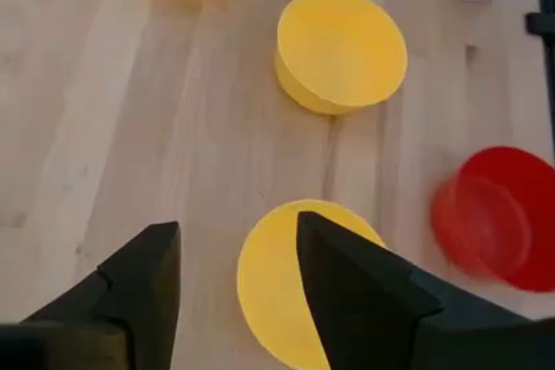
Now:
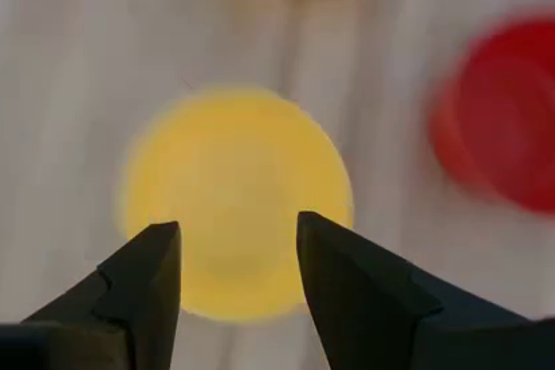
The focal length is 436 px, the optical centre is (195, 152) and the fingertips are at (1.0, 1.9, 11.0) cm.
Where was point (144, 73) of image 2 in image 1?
[225, 179]
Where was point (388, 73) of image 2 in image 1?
[400, 183]
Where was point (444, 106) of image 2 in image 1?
[447, 209]
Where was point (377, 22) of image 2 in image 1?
[388, 147]
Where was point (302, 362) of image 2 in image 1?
out of view
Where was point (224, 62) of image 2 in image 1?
[284, 172]
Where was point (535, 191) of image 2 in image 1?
[511, 271]
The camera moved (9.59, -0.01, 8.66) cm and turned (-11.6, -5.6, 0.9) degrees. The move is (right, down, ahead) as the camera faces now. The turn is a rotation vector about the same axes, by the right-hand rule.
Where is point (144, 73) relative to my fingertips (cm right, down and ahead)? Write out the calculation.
Same point in image 1: (225, 179)
Lens distortion: small
With the camera's turn undone = (225, 179) rotated by (11.6, 5.6, -0.9) degrees = (269, 89)
Parallax in x = 269 - 144 = 125 px
Pixels from centre = 269 - 195 = 74 px
Depth = (focal length × move right - pixels from centre × move ahead) / parallax = (436 × 9.59 - 74 × 8.66) / 125 = (4181.24 - 640.84) / 125 = 3540.4 / 125 = 28.3 cm
Right of the camera = (x - centre x) × depth / focal length = (144 - 195) × 28.3 / 436 = -3.3 cm
Down from the camera = (y - centre y) × depth / focal length = (73 - 152) × 28.3 / 436 = -5.1 cm
Offset = (right, down, depth) - fingertips = (-3.3, -5.1, 28.3) - (1.0, 1.9, 11.0) = (-4.3, -7.0, 17.3) cm
Between the fingers? no
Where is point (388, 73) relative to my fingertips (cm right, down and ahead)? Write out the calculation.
Same point in image 1: (400, 183)
Lens distortion: small
With the camera's turn undone = (400, 183) rotated by (11.6, 5.6, -0.9) degrees = (456, 90)
Parallax in x = 456 - 388 = 68 px
Pixels from centre = 456 - 195 = 261 px
Depth = (focal length × move right - pixels from centre × move ahead) / parallax = (436 × 9.59 - 261 × 8.66) / 68 = (4181.24 - 2260.26) / 68 = 1920.98 / 68 = 28.2 cm
Right of the camera = (x - centre x) × depth / focal length = (388 - 195) × 28.2 / 436 = 12.5 cm
Down from the camera = (y - centre y) × depth / focal length = (73 - 152) × 28.2 / 436 = -5.1 cm
Offset = (right, down, depth) - fingertips = (12.5, -5.1, 28.2) - (1.0, 1.9, 11.0) = (11.5, -7.0, 17.2) cm
Between the fingers? no
